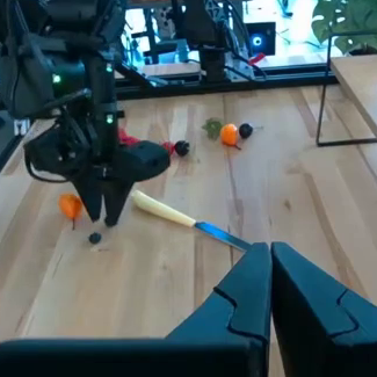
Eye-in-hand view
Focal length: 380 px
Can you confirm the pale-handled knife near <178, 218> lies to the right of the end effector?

no

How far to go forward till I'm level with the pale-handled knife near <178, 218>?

358 mm

